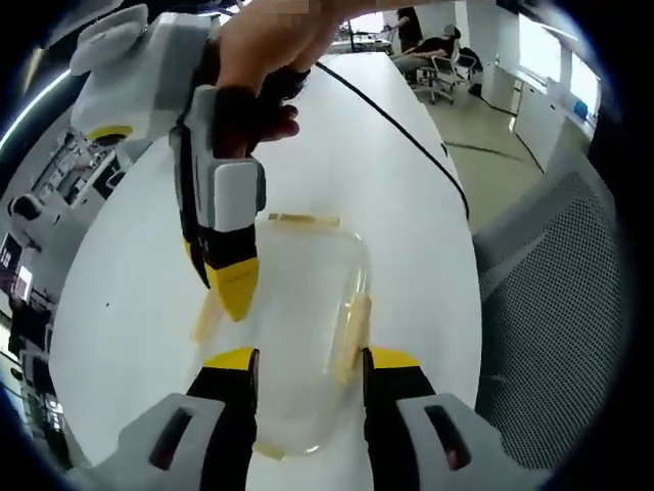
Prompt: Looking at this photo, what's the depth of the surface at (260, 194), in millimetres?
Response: About 104 millimetres from the camera.

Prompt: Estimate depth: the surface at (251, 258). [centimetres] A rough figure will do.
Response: 11 centimetres.

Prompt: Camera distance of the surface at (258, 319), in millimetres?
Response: I'd say 217 millimetres.

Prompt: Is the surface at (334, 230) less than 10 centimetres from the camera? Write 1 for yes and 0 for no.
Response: 0

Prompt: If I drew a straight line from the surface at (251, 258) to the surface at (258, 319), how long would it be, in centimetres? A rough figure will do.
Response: I'd say 13 centimetres.

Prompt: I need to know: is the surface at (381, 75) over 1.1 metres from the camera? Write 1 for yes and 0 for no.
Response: 0

